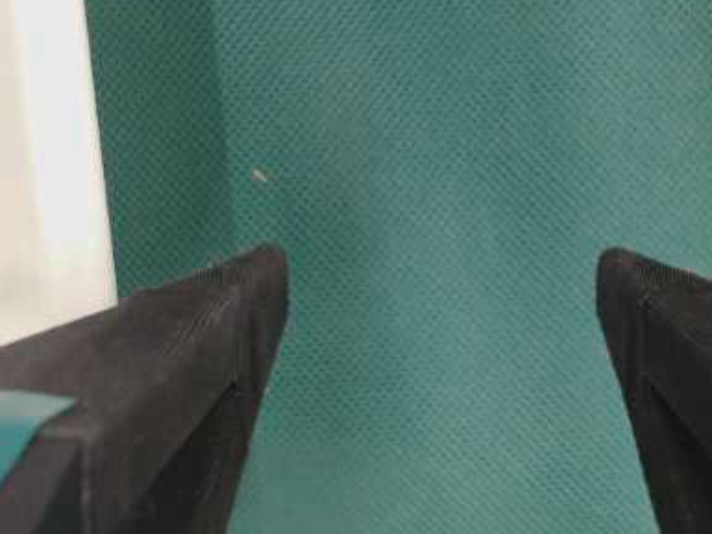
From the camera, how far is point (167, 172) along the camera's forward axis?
21.0 centimetres

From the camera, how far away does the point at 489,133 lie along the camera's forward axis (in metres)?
0.21

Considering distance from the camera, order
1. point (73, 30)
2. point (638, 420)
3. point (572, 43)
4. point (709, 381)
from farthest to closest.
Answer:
point (572, 43) > point (73, 30) > point (638, 420) > point (709, 381)

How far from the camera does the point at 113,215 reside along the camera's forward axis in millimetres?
211

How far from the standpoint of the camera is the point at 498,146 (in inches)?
8.15

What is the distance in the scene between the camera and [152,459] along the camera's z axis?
0.358 ft

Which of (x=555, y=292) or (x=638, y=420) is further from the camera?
(x=555, y=292)

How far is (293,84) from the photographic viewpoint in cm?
20.7

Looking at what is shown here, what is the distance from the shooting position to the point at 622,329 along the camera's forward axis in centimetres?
15.0

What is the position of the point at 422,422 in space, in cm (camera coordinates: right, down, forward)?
(1.2, 2.8, 21.3)

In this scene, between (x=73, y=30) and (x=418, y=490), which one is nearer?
(x=73, y=30)

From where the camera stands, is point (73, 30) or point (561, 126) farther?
point (561, 126)

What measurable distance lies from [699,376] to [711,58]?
4.03 inches

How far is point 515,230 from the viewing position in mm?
208

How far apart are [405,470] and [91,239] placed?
7.5 centimetres

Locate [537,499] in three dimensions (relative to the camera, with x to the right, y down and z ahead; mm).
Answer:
(33, 42, 213)

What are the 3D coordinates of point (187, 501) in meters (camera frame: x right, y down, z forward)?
(-0.018, 0.025, 0.126)

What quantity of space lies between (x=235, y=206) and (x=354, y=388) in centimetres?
3.9

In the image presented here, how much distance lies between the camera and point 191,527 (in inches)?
4.94

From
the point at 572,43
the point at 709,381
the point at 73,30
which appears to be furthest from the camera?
the point at 572,43

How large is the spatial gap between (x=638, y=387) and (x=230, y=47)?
0.330 feet

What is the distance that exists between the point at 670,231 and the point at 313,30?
0.238 ft

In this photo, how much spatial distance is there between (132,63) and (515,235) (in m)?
0.07
